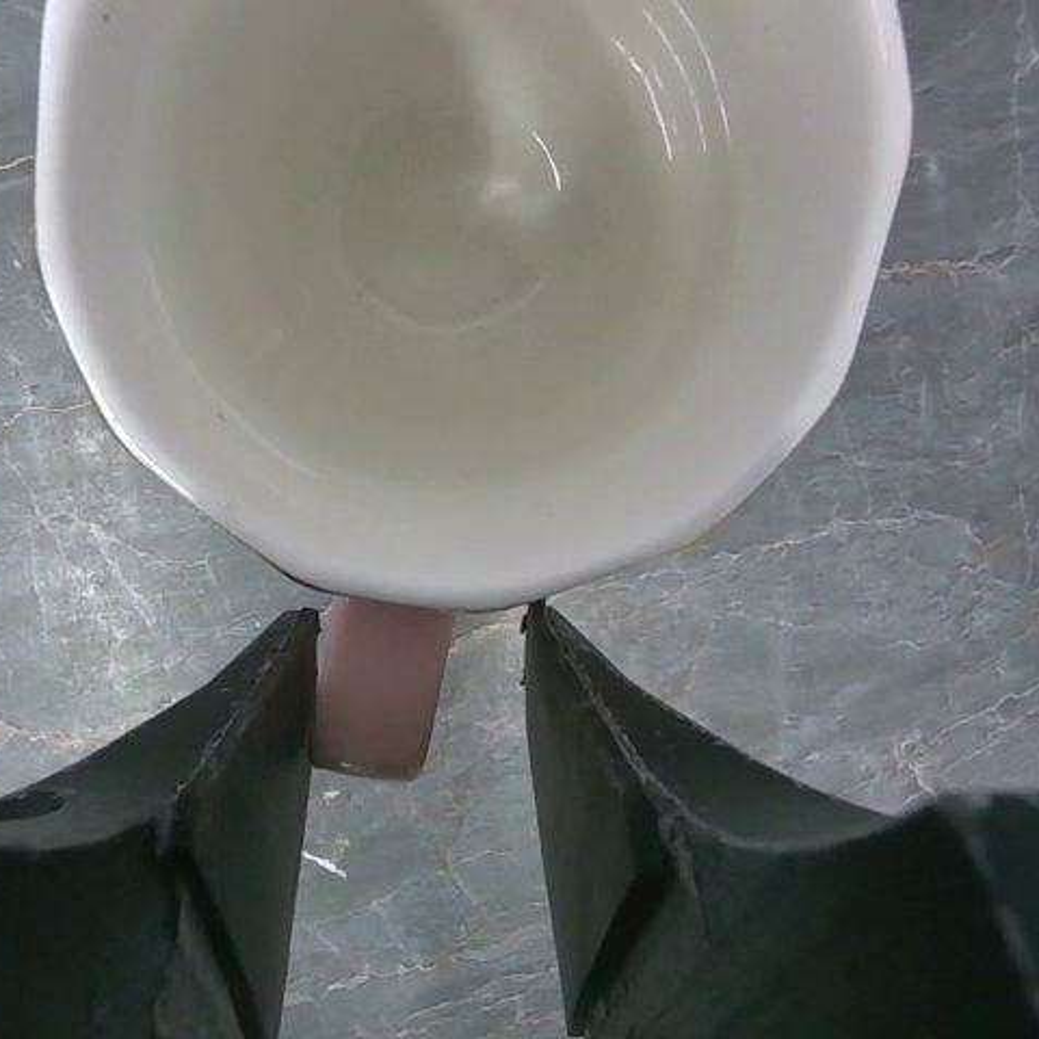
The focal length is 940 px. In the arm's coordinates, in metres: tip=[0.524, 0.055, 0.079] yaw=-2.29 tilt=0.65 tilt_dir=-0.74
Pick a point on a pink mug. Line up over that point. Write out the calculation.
Pink mug: pixel (527, 282)
Where the gripper would land: (420, 627)
Offset right in the image ≈ 0.013 m
Offset up in the image ≈ 0.052 m
Image right, in the arm's axes = (cos(yaw), sin(yaw)) = (cos(-2.29), sin(-2.29)) = (-0.659, -0.752)
Image up, in the arm's axes = (-sin(yaw), cos(yaw)) = (0.752, -0.659)
Move = offset right × image right + offset up × image up = 0.013 × (-0.659, -0.752) + 0.052 × (0.752, -0.659) = (0.031, -0.044) m
Target = tip + move = (0.524, 0.055) + (0.031, -0.044) = (0.555, 0.011) m
Length of the move = √(0.031² + (-0.044)²) = 0.054 m
Lined up already (within 0.02 m)? 0.054 ≥ 0.02, so no
